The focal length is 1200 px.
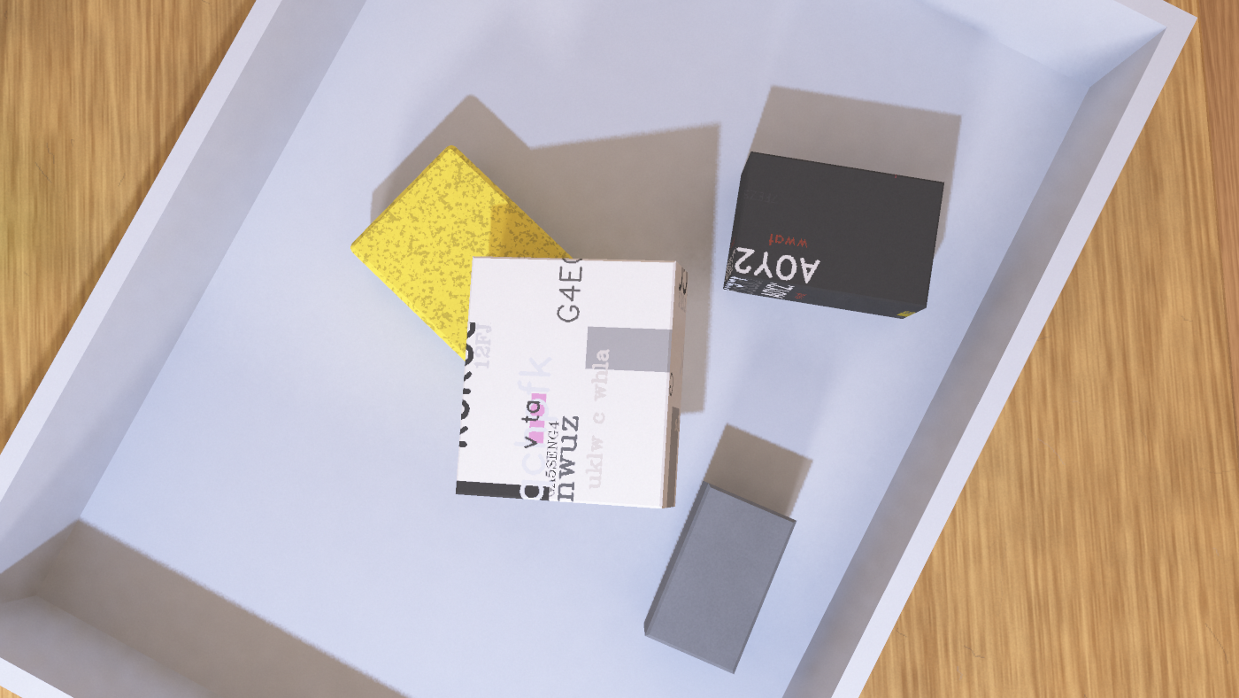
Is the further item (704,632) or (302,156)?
(302,156)

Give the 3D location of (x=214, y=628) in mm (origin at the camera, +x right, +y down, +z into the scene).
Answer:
(-162, 112, 483)

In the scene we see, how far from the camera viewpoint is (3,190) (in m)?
0.50

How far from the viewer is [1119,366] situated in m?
0.49

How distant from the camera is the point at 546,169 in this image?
0.50m

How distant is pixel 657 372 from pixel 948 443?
0.356ft

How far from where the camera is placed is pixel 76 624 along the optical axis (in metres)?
0.48

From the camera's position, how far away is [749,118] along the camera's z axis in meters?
0.50

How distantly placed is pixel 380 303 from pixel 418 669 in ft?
0.49

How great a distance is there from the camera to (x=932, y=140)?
49.8cm

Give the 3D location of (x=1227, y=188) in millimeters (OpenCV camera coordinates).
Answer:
(643, -170, 1275)

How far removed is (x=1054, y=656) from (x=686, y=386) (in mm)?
183

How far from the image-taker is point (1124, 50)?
45.8 cm

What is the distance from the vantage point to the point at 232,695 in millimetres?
481

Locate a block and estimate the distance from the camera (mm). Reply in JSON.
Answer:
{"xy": [718, 577], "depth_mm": 450}

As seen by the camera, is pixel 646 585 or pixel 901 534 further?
pixel 646 585

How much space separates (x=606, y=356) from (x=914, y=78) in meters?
0.19

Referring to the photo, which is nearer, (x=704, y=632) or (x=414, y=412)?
(x=704, y=632)
